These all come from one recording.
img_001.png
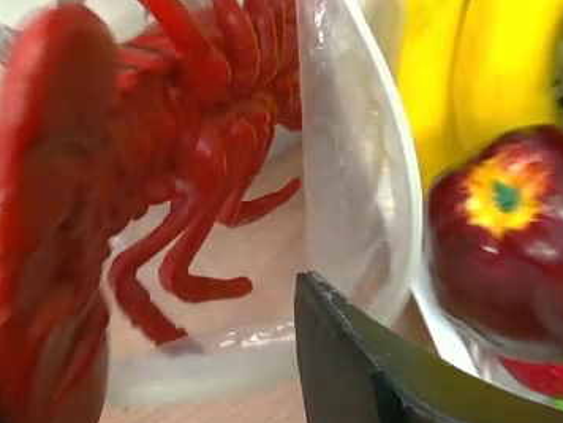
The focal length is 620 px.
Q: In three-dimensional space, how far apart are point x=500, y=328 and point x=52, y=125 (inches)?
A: Close to 5.8 inches.
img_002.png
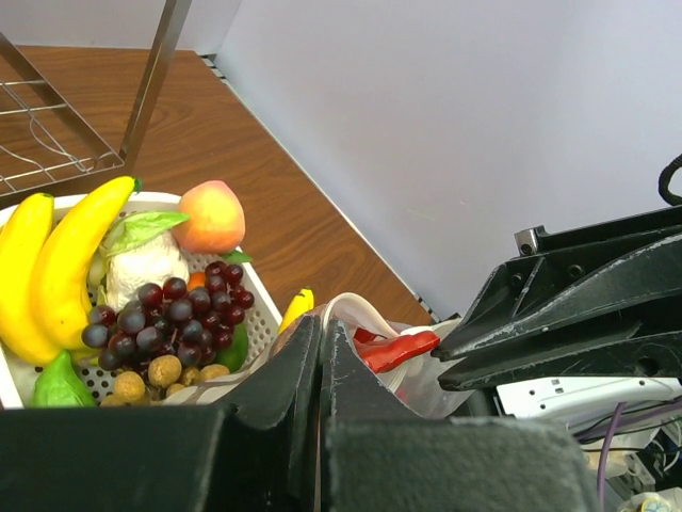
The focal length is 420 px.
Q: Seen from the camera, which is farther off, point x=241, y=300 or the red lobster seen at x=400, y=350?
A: The more distant is point x=241, y=300.
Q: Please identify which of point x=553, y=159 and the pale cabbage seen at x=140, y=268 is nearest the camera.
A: The pale cabbage seen at x=140, y=268 is nearer.
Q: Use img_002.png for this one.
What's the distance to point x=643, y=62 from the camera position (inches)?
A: Estimated at 21.9 inches.
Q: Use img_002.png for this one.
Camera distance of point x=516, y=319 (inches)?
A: Roughly 6.9 inches.
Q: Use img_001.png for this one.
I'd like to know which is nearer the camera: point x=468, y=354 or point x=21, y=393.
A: Point x=21, y=393 is in front.
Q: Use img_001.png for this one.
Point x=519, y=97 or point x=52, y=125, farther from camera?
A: It would be point x=519, y=97.
